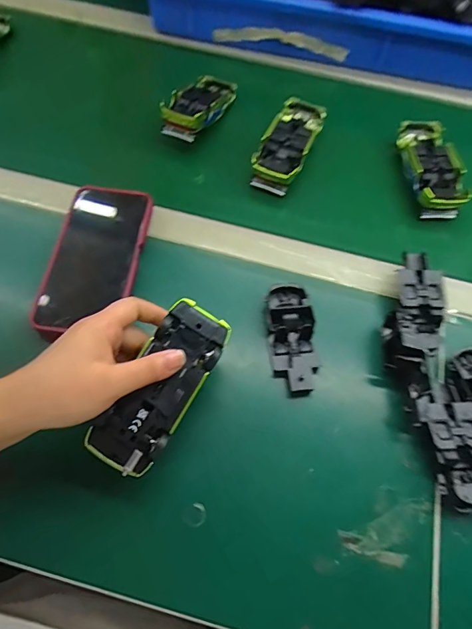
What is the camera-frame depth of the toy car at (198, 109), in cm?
48.9
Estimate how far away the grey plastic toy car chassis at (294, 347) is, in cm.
36.3
